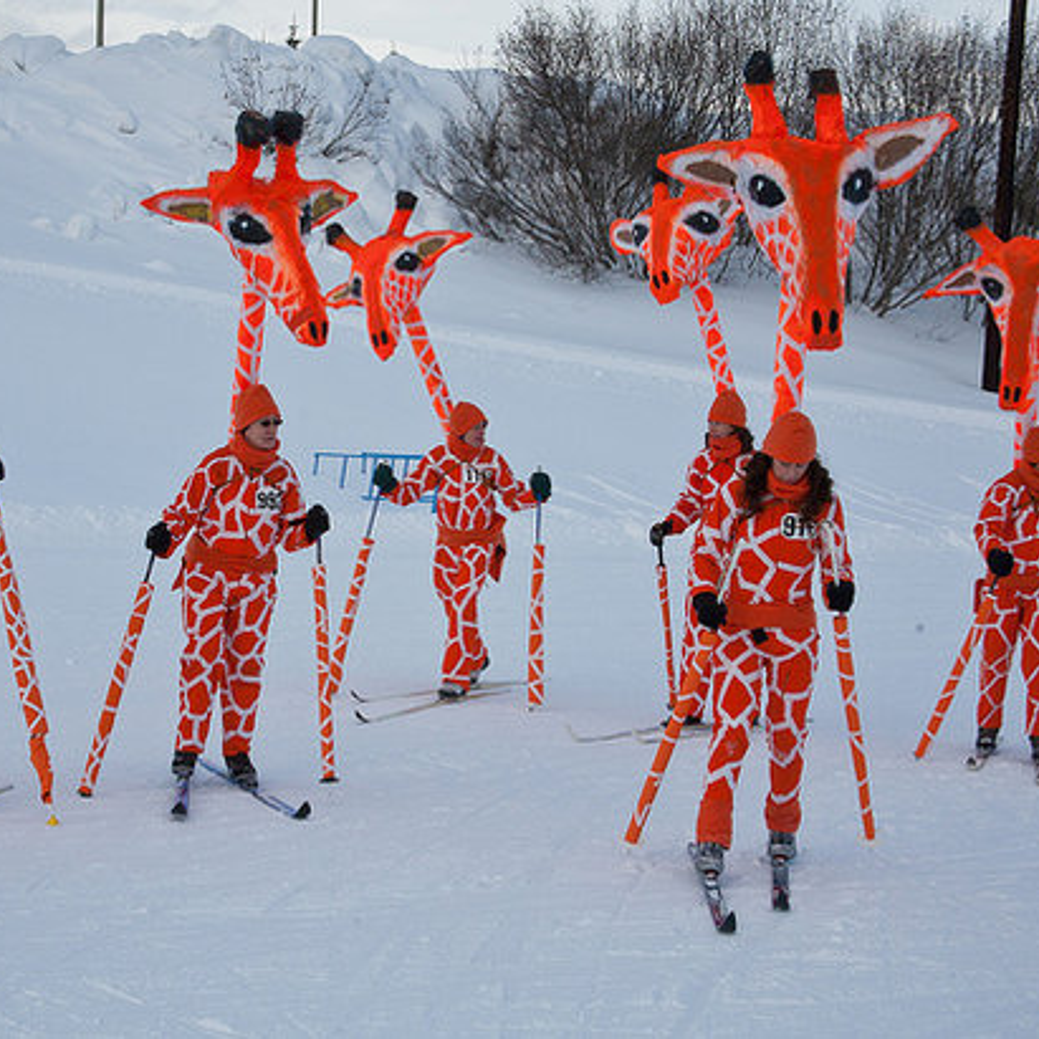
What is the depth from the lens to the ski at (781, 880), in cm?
550.8
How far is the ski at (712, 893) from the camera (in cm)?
532.4
